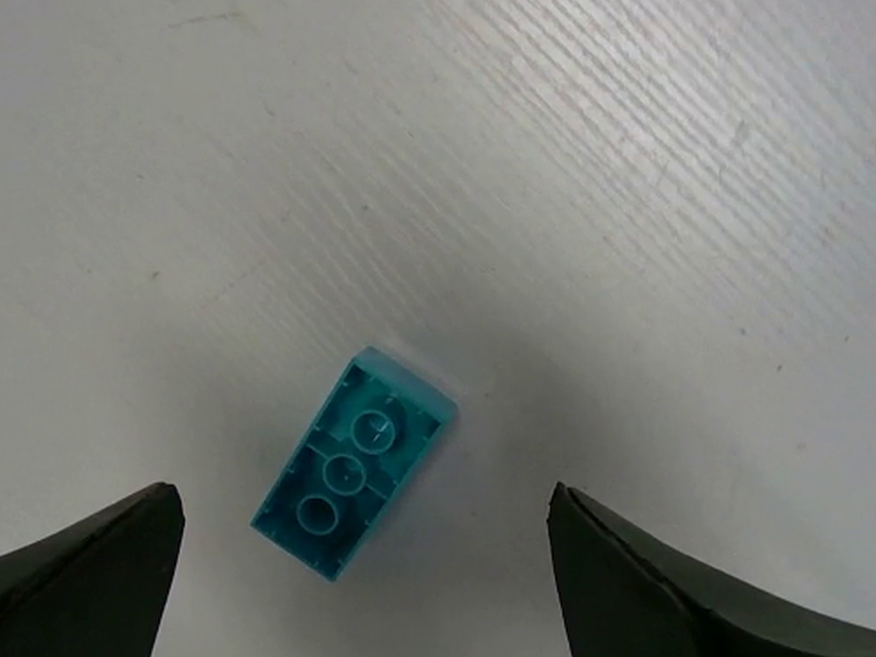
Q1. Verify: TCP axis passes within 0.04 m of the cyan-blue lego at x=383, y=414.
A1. Yes

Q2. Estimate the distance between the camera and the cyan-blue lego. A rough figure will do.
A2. 0.19 m

